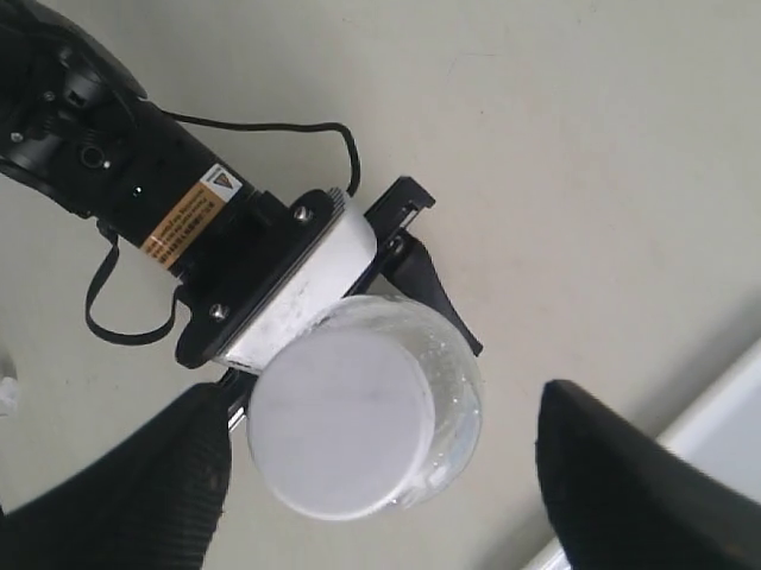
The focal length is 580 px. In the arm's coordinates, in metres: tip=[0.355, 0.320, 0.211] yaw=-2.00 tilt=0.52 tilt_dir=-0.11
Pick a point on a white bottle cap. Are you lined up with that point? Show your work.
White bottle cap: pixel (339, 420)
Going straight down, the gripper lands at: (387, 425)
Gap right in the image ≈ -0.010 m
Gap up in the image ≈ 0.001 m
Image right, in the arm's axes = (cos(yaw), sin(yaw)) = (cos(-2.00), sin(-2.00)) = (-0.416, -0.909)
Image up, in the arm's axes = (-sin(yaw), cos(yaw)) = (0.909, -0.416)
Move = gap right · image right + gap up · image up = -0.010 · (-0.416, -0.909) + 0.001 · (0.909, -0.416) = (0.005, 0.009) m
New position = tip + move = (0.355, 0.320) + (0.005, 0.009) = (0.360, 0.329) m
Distance to move = √(0.005² + 0.009²) = 0.010 m
Lined up (within 0.02 m)? 0.010 < 0.02, so yes
